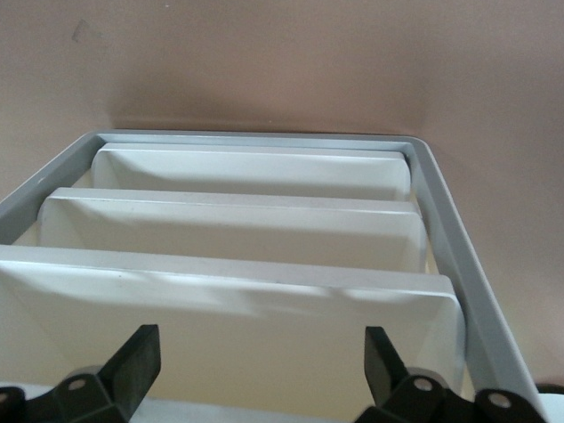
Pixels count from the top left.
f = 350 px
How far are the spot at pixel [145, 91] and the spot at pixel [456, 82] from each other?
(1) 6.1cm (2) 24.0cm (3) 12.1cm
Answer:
2
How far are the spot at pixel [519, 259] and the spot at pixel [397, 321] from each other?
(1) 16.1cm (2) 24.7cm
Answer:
2
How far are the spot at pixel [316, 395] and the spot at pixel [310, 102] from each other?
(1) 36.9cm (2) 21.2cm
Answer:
2
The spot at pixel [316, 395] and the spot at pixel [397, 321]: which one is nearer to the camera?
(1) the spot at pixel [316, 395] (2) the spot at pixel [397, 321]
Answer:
2
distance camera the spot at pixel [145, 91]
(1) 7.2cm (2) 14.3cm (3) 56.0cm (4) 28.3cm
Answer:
4
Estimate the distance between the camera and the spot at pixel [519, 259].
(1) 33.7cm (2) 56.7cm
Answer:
1
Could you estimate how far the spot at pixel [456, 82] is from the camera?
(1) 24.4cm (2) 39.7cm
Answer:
1
